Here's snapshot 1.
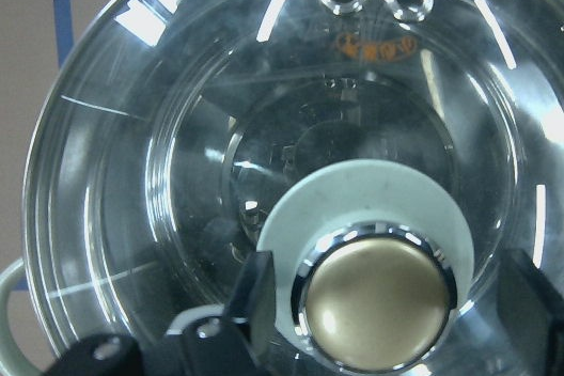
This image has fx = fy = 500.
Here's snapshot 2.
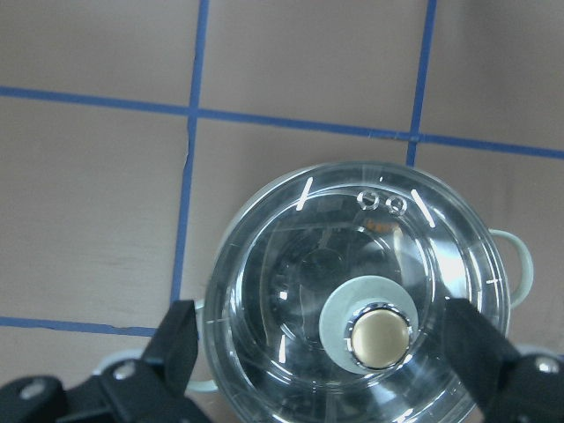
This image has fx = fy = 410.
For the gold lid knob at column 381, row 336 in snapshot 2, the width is 3.9 cm.
